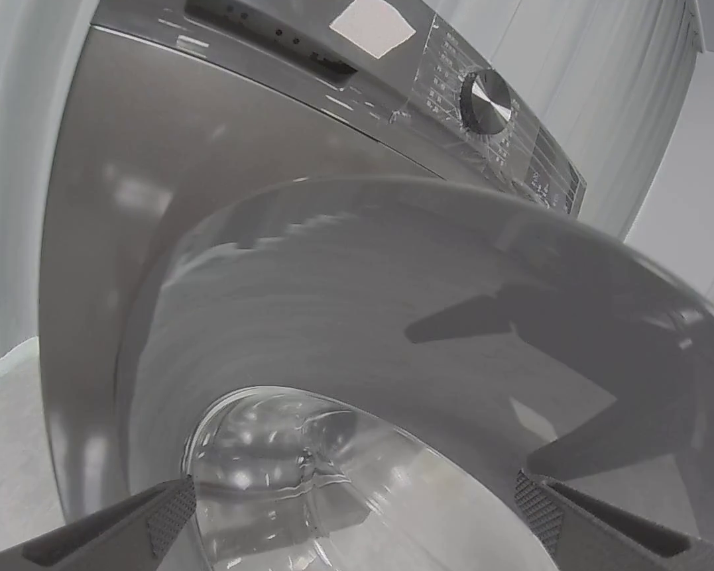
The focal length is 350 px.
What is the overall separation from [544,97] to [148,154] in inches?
52.07

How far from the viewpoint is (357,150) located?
26.1 cm

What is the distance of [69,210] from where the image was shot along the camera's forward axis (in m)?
0.180

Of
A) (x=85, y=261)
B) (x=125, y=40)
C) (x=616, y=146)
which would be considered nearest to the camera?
(x=125, y=40)

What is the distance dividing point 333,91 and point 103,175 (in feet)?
0.540

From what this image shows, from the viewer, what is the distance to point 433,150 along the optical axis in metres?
0.291

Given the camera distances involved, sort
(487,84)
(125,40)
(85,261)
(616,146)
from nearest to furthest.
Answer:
(125,40) < (85,261) < (487,84) < (616,146)

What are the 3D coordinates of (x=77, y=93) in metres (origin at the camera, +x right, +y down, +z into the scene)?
(-0.163, -0.117, 0.153)

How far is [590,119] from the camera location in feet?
4.172

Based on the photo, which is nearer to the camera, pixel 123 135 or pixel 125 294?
pixel 123 135

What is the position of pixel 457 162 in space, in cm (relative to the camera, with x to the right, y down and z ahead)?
(9.5, -11.6, 31.1)

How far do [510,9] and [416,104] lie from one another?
3.239ft

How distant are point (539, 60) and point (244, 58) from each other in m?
1.211

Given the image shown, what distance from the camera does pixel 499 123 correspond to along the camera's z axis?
0.293 meters

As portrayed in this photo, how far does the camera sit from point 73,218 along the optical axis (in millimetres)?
184

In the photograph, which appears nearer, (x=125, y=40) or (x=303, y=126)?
(x=125, y=40)

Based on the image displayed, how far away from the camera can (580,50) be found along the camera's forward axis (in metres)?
1.048

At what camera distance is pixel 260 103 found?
0.211 metres

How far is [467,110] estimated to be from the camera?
27.7 cm

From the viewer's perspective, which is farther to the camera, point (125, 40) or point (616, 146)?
point (616, 146)

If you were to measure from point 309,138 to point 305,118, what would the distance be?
1.5cm

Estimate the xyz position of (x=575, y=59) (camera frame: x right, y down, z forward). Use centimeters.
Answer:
(83.4, -87.5, 105.5)

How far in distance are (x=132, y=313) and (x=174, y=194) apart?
93 mm
